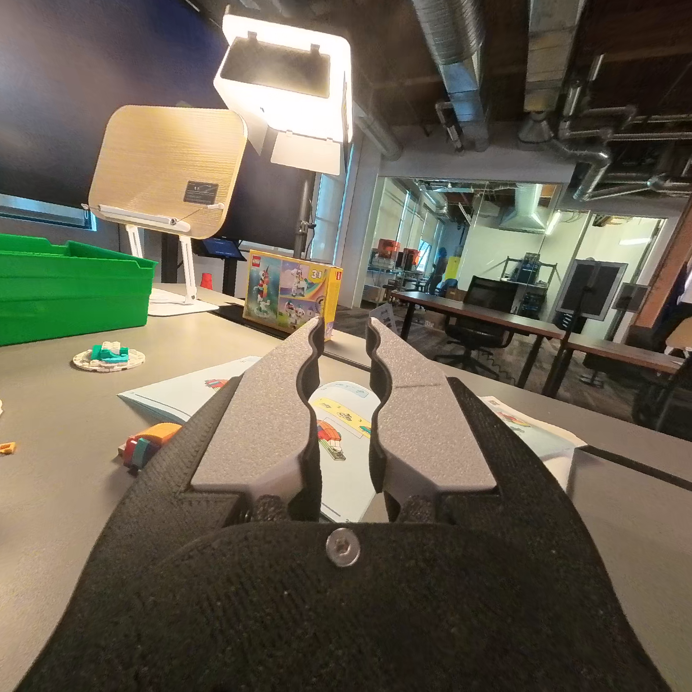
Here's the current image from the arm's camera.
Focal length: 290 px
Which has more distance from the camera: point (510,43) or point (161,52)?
point (510,43)
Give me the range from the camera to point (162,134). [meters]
approximately 0.56 meters
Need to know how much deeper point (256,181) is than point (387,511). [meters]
approximately 1.63 meters
